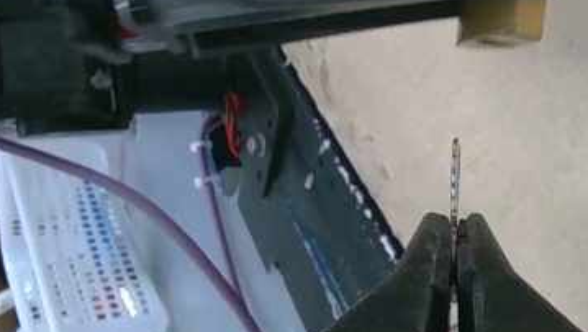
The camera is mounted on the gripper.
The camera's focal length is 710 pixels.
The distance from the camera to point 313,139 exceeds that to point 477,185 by 5.2 inches.
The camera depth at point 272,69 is 17.0 inches.
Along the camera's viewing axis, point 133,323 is 29.3 inches out.
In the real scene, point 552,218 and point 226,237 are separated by 13.9 inches, point to point.
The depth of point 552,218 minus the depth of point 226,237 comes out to -12.9 inches.
